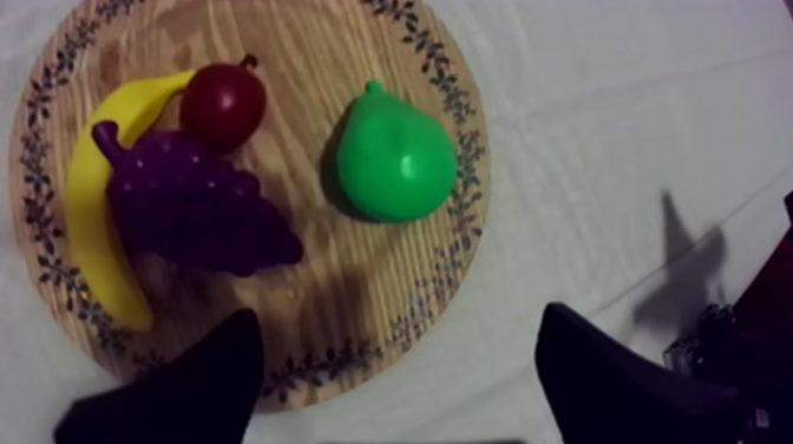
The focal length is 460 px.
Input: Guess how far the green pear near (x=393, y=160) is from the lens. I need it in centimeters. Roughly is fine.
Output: 24 centimeters or so.
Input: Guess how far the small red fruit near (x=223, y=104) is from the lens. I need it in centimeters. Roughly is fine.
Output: 23 centimeters or so.
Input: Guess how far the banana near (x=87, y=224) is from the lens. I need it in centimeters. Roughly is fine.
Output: 21 centimeters or so.
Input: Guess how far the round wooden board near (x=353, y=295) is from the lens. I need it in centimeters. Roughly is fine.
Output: 29 centimeters or so.
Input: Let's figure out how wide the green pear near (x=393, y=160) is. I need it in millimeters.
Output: Best guess: 70 millimeters.
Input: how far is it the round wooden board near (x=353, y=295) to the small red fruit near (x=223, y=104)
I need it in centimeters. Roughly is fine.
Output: It's about 14 centimeters.
